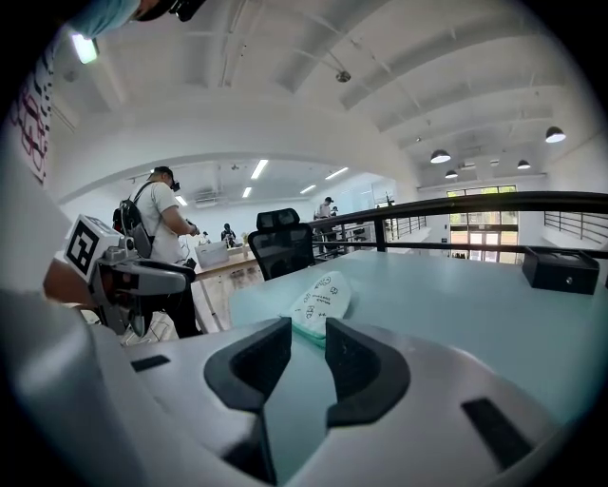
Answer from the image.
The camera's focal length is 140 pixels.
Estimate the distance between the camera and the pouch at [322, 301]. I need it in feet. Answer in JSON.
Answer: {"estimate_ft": 1.0}
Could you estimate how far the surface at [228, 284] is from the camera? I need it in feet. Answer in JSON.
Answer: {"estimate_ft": 10.6}
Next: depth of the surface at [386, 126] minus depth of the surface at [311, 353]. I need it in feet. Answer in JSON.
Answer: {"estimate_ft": 9.8}
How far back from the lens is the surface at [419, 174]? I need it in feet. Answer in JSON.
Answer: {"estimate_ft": 16.0}
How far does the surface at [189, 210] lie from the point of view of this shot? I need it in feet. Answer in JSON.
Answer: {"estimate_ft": 15.0}
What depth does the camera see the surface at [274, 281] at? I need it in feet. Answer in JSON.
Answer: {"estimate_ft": 2.1}
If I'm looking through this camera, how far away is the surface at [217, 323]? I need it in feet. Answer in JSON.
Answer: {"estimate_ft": 5.5}
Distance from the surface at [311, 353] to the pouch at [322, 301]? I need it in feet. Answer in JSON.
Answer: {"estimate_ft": 0.4}
